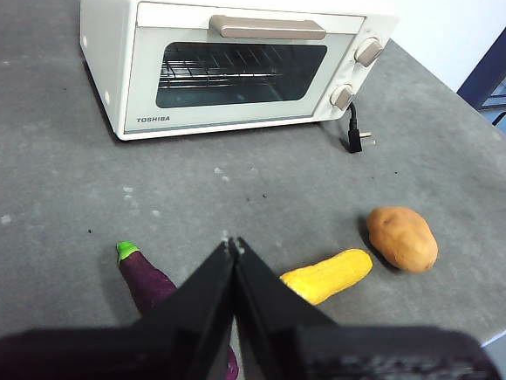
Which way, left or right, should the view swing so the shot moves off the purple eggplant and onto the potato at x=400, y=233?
right

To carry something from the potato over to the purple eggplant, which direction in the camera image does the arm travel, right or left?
left

